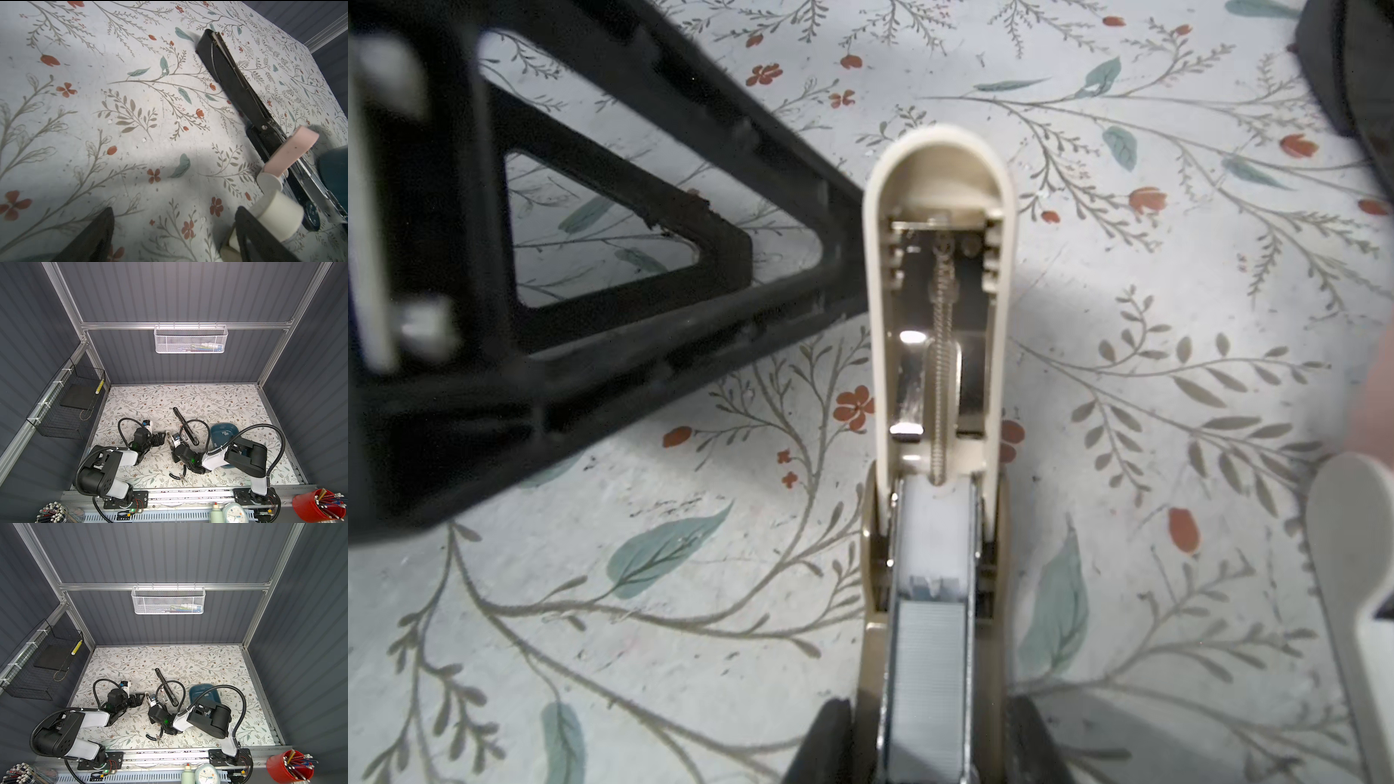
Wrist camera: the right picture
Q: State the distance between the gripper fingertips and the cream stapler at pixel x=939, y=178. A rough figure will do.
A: 3 in
